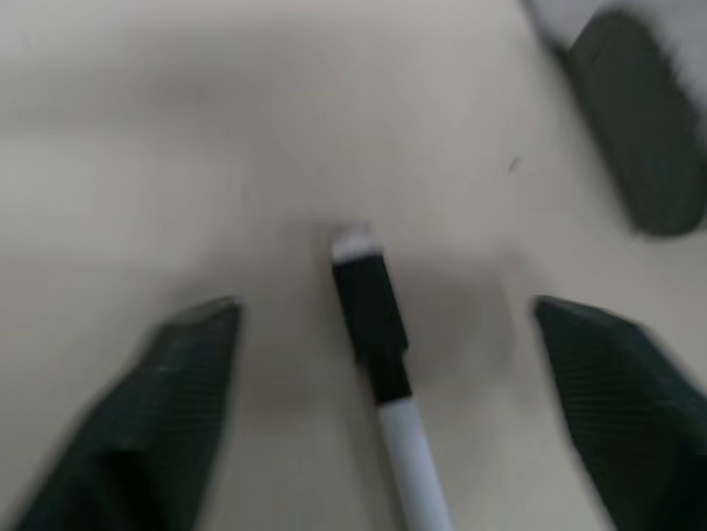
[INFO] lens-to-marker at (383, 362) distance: 10.4 centimetres
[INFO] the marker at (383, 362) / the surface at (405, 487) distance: 2.7 centimetres
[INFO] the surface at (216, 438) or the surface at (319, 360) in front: the surface at (216, 438)
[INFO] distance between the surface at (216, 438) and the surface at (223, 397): 0.8 centimetres
